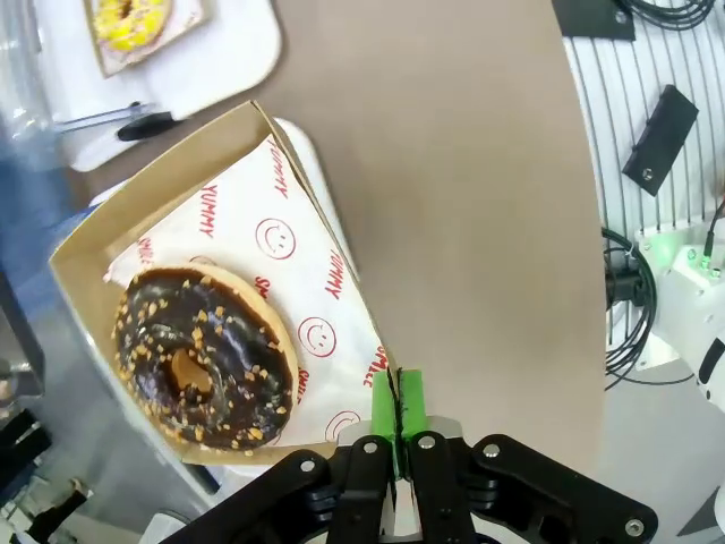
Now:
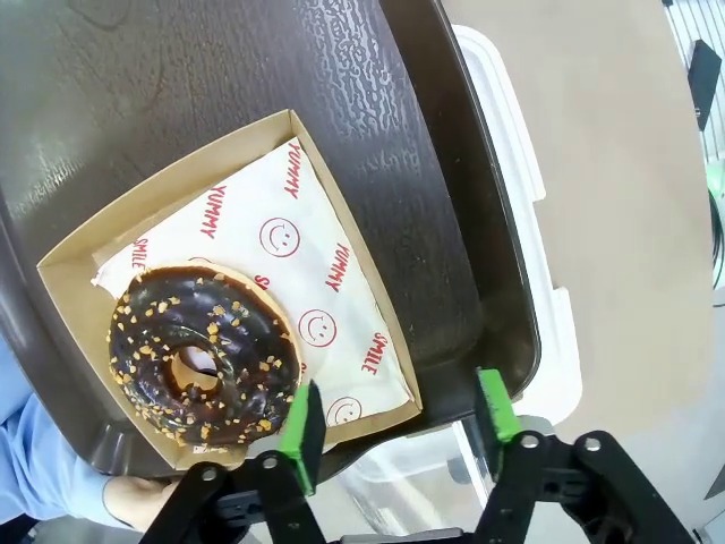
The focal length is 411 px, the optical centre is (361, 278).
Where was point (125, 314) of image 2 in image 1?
moved
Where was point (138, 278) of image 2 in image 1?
moved
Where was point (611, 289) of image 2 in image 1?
[454, 369]
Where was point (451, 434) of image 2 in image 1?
hidden
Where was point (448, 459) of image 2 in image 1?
hidden
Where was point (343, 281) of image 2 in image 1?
moved
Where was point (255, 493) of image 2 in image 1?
on the gripper
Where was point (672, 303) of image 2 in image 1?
[540, 392]
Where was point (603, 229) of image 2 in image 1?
[443, 314]
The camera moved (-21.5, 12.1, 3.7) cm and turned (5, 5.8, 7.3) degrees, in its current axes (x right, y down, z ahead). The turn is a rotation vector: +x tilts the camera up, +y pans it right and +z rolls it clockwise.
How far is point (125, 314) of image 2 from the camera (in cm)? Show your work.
Same point in image 1: it moved, so can't triangulate
Depth ~ 15.3 cm
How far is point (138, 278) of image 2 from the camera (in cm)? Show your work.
Same point in image 1: it moved, so can't triangulate
Depth ~ 15.3 cm
